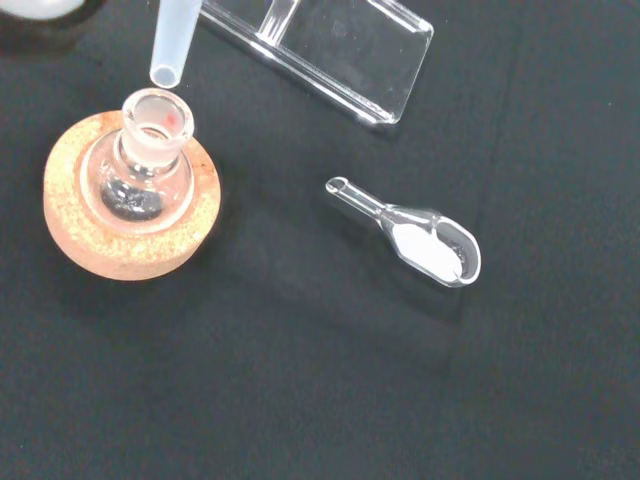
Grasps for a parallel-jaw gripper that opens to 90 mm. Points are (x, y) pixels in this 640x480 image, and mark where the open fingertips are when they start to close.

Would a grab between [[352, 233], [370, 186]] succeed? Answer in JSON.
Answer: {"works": true}

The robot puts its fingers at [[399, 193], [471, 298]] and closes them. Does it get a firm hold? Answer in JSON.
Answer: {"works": true}

